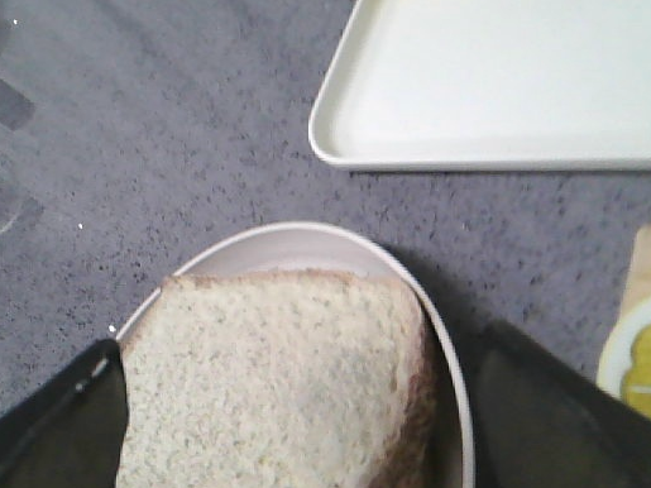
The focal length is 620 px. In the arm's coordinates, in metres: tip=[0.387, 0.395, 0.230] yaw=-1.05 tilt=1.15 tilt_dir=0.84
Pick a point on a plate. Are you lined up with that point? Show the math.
Plate: pixel (293, 245)
Going straight down, the gripper lands at: (487, 484)
Error right in the picture ≈ -0.069 m
Error up in the picture ≈ 0.113 m
Picture right, in the arm's axes = (cos(yaw), sin(yaw)) = (cos(-1.05), sin(-1.05)) = (0.498, -0.867)
Picture up, in the arm's axes = (-sin(yaw), cos(yaw)) = (0.867, 0.498)
Move = error right * picture right + error up * picture up = -0.069 * (0.498, -0.867) + 0.113 * (0.867, 0.498) = (0.064, 0.116) m
New position = tip + move = (0.387, 0.395) + (0.064, 0.116) = (0.451, 0.511) m
Distance to move = sqrt(0.064^2 + 0.116^2) = 0.132 m
Lined up (within 0.02 m)? 0.132 >= 0.02, so no
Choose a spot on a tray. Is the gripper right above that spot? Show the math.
Tray: pixel (544, 49)
Going straight down, the gripper lands at: (487, 484)
Error right in the picture ≈ 0.053 m
Error up in the picture ≈ 0.173 m
Picture right, in the arm's axes = (cos(yaw), sin(yaw)) = (cos(-1.05), sin(-1.05)) = (0.498, -0.867)
Picture up, in the arm's axes = (-sin(yaw), cos(yaw)) = (0.867, 0.498)
Move = error right * picture right + error up * picture up = 0.053 * (0.498, -0.867) + 0.173 * (0.867, 0.498) = (0.176, 0.040) m
New position = tip + move = (0.387, 0.395) + (0.176, 0.040) = (0.563, 0.435) m
Distance to move = sqrt(0.176^2 + 0.040^2) = 0.180 m
Lined up (within 0.02 m)? 0.180 >= 0.02, so no
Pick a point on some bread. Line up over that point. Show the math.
Bread: pixel (279, 386)
Going straight down, the gripper lands at: (487, 484)
Error right in the picture ≈ -0.057 m
Error up in the picture ≈ 0.036 m
Picture right, in the arm's axes = (cos(yaw), sin(yaw)) = (cos(-1.05), sin(-1.05)) = (0.498, -0.867)
Picture up, in the arm's axes = (-sin(yaw), cos(yaw)) = (0.867, 0.498)
Move = error right * picture right + error up * picture up = -0.057 * (0.498, -0.867) + 0.036 * (0.867, 0.498) = (0.003, 0.067) m
New position = tip + move = (0.387, 0.395) + (0.003, 0.067) = (0.390, 0.462) m
Distance to move = sqrt(0.003^2 + 0.067^2) = 0.067 m
Lined up before moving (within 0.02 m)? 0.067 >= 0.02, so no
